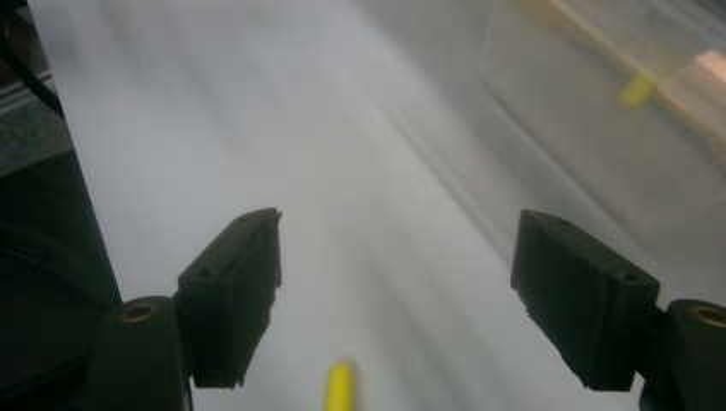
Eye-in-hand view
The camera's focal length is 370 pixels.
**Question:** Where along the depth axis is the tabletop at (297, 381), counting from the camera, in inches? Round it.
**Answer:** Roughly 6 in.

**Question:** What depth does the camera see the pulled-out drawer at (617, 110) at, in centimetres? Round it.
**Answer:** 21 cm.

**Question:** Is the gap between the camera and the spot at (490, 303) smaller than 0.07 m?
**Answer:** no

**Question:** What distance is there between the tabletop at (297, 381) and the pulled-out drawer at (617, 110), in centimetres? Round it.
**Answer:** Roughly 22 cm in a straight line.

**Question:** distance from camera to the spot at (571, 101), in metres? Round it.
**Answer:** The spot at (571, 101) sits about 0.21 m away.

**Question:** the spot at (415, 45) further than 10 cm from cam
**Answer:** yes

